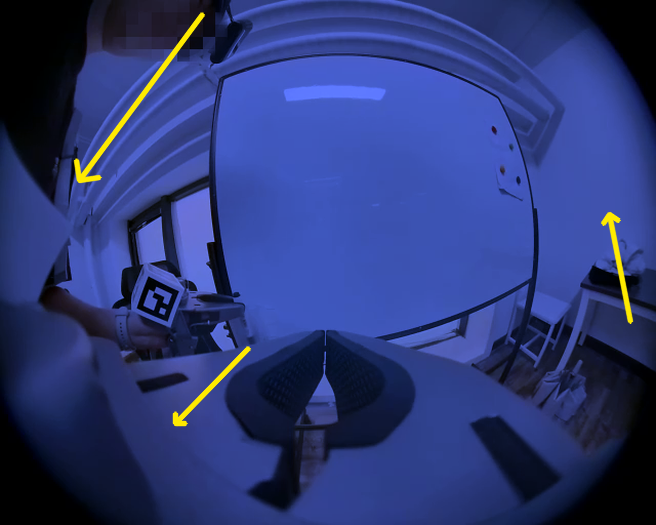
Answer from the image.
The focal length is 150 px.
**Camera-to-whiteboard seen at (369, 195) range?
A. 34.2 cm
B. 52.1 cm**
A

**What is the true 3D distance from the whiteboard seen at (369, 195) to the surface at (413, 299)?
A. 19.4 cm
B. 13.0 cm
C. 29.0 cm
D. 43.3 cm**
C

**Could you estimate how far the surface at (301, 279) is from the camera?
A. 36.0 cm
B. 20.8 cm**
A

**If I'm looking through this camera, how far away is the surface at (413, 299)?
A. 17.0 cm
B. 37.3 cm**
B

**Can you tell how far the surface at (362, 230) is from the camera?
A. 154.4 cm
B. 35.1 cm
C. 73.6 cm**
B

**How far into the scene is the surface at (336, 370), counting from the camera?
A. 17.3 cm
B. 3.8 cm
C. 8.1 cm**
C

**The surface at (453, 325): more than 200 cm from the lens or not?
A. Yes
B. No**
B

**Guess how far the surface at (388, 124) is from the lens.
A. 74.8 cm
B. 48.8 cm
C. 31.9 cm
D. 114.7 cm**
C

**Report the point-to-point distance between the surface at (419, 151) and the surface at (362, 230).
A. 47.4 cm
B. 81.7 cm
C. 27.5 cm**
C

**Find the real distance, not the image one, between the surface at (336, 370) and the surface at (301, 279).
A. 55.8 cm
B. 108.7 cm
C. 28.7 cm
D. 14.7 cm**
C

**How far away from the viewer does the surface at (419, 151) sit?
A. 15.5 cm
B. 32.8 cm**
B

